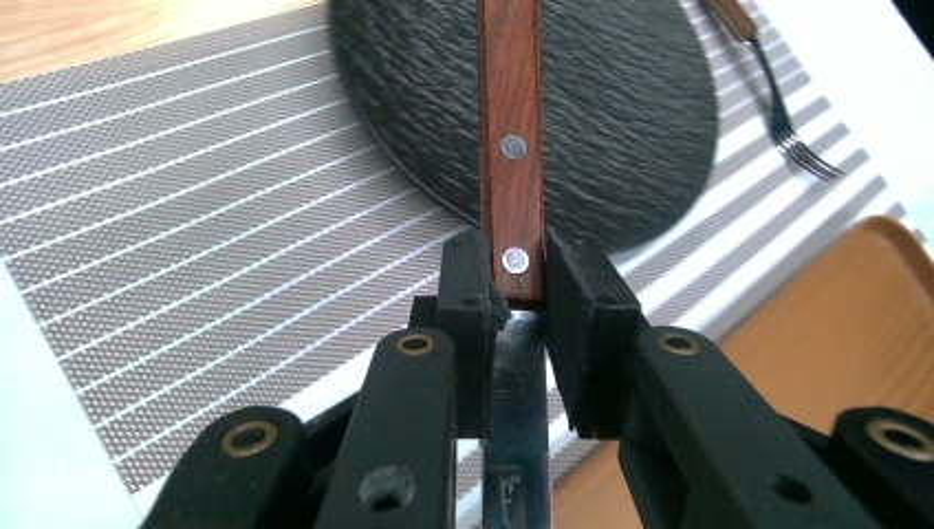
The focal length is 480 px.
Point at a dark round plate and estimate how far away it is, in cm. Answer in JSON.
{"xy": [626, 93], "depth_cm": 26.0}
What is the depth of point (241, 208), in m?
0.188
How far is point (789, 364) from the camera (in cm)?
25.3
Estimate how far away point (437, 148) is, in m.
0.206
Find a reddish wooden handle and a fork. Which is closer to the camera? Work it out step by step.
Reddish wooden handle: at (509, 71), depth ≈ 11.2 cm
Fork: at (822, 168), depth ≈ 31.6 cm
Comparison: 11.2 < 31.6
Closer to the camera: reddish wooden handle
